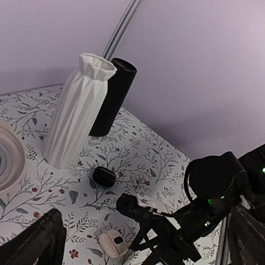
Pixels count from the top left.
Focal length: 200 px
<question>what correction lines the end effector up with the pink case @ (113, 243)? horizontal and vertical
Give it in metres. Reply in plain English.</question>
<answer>Move 0.061 meters left and 0.259 meters down to align with the pink case @ (113, 243).</answer>
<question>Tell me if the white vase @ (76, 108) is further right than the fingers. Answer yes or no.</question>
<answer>no</answer>
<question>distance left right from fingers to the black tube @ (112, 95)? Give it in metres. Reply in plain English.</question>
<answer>0.083 meters left or so.</answer>
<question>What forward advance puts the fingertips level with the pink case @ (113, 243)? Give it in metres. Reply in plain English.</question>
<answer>Looks like 0.133 meters.</answer>
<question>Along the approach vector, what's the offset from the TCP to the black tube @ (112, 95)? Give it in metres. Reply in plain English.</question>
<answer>That'd be 0.411 meters.</answer>
